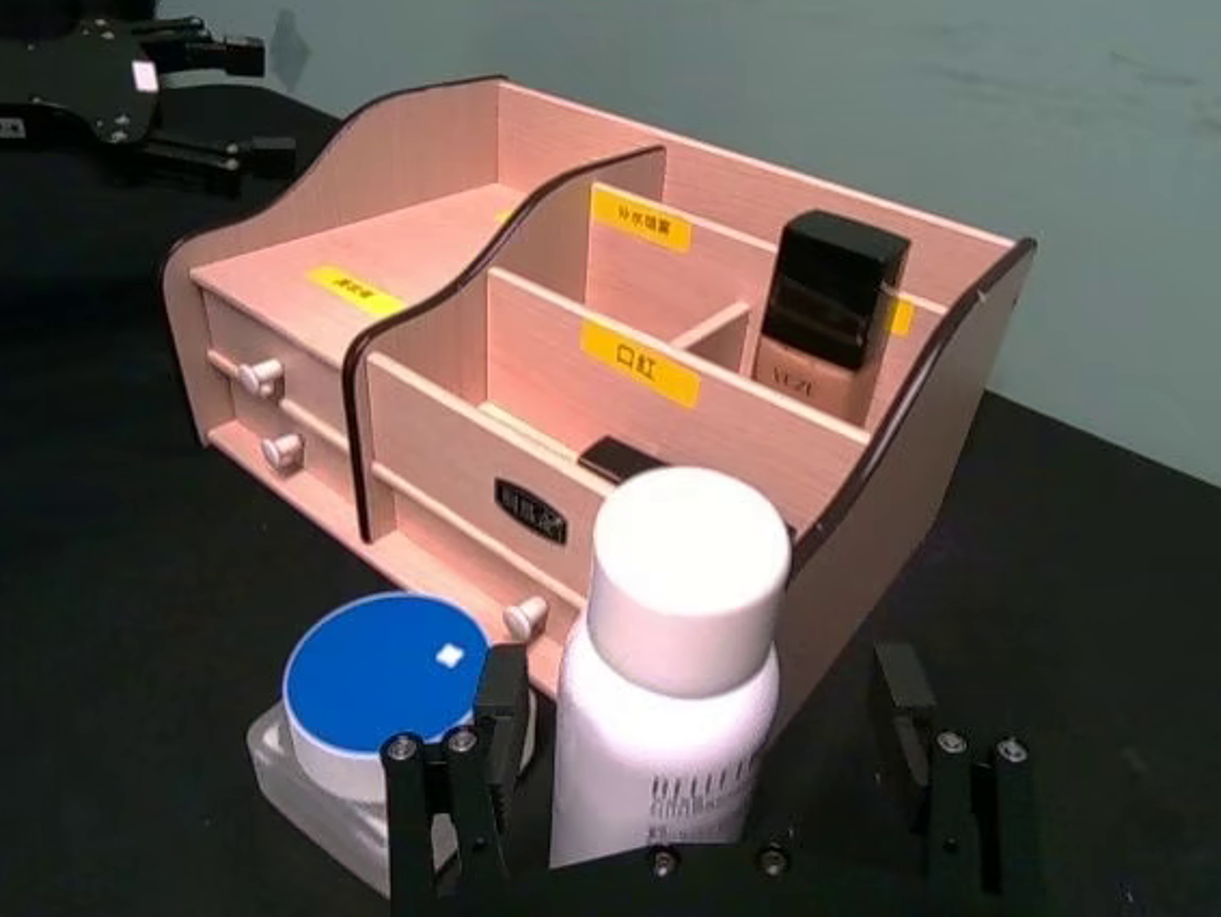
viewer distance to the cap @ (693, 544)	5.7 inches
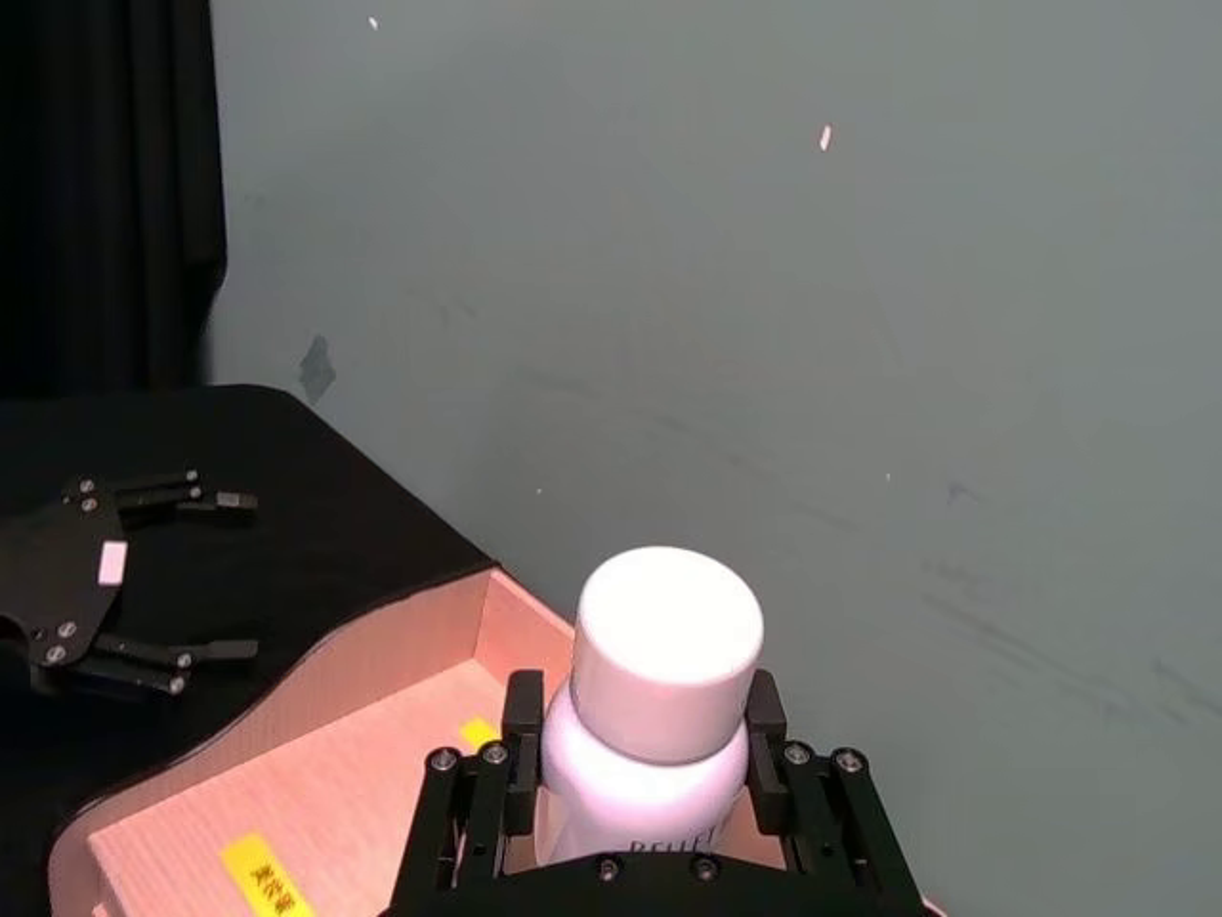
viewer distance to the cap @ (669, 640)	5.2 inches
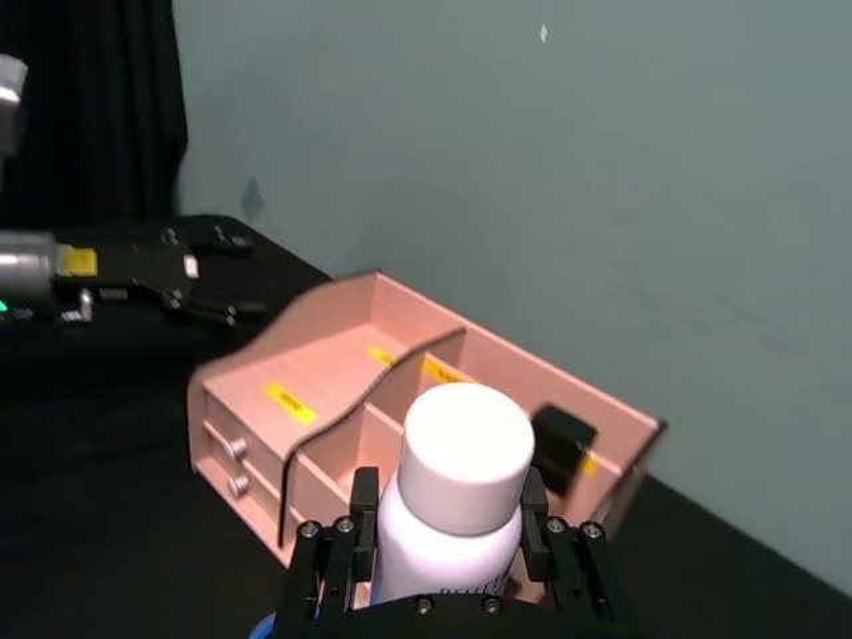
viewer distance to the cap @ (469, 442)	5.2 inches
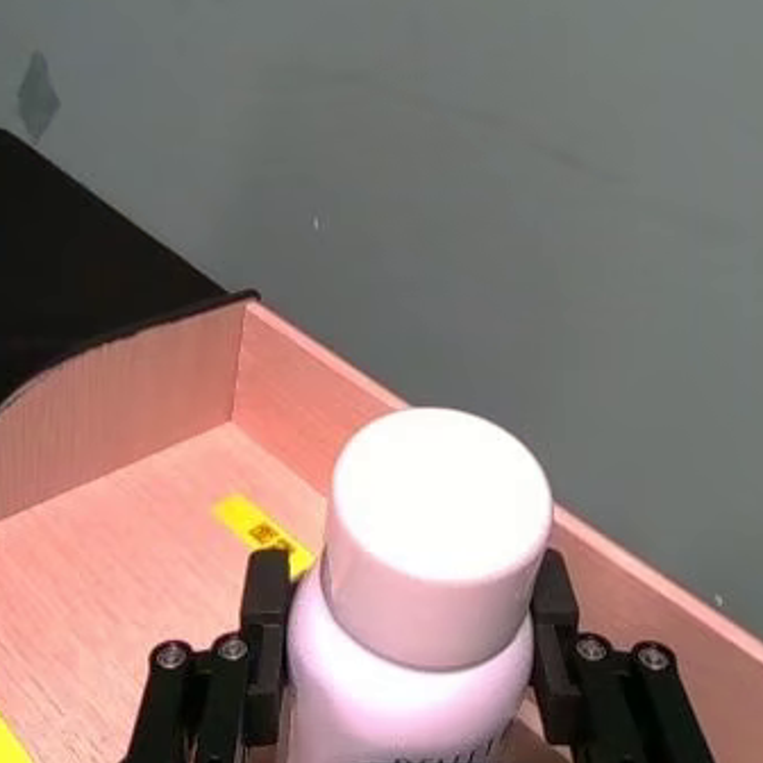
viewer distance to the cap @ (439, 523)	5.2 inches
